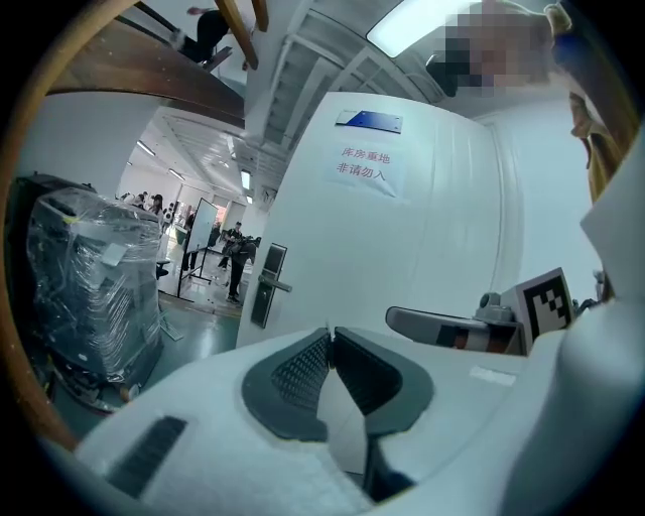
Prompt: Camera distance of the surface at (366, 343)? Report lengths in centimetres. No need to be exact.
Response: ~8 centimetres.

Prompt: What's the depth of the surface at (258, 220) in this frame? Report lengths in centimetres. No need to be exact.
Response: ~444 centimetres.

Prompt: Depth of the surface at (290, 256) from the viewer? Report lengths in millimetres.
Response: ~538 millimetres.

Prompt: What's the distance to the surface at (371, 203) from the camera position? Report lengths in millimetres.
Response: ~476 millimetres.

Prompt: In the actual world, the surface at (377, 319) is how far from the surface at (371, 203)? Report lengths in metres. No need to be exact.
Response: ~0.38 metres.

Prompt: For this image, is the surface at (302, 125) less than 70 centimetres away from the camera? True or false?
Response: False.

